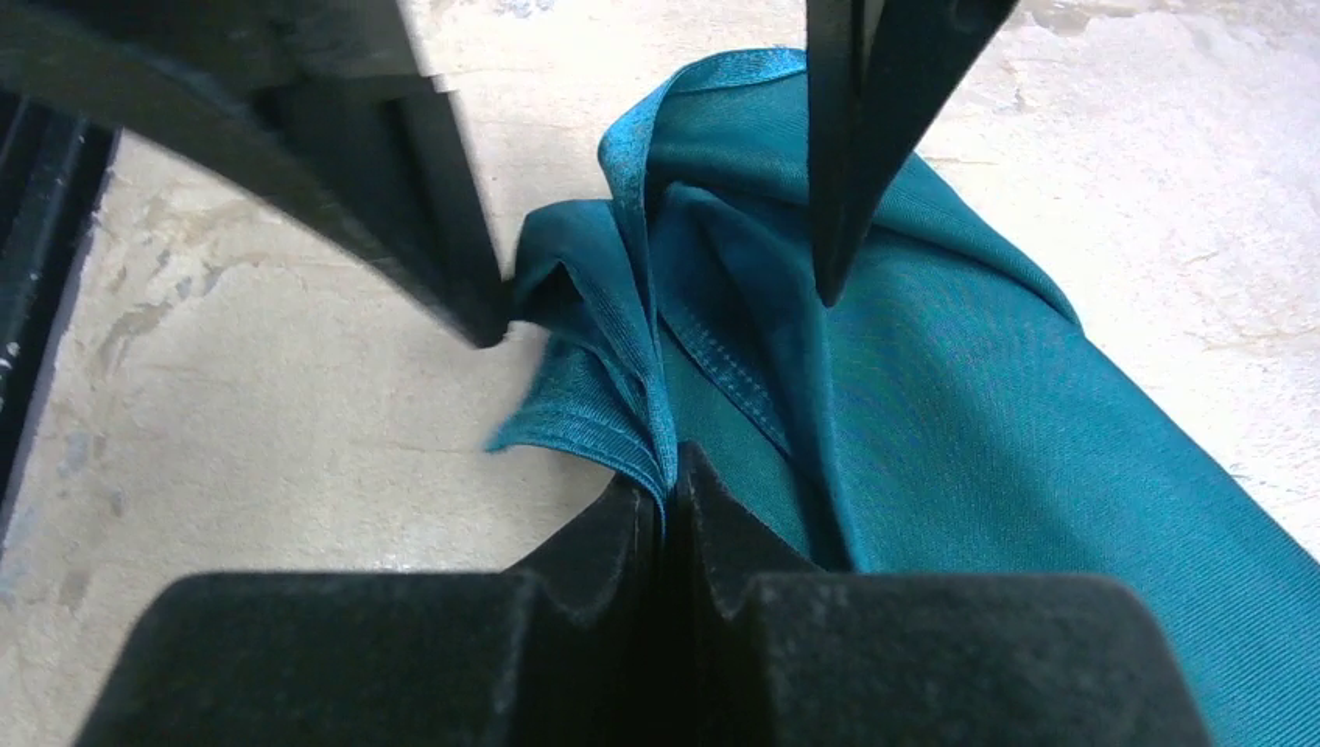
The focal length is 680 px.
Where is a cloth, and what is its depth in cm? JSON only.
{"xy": [919, 424], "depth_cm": 14.8}
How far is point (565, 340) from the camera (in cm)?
14.3
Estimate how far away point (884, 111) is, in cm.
9.2
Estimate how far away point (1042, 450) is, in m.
0.14
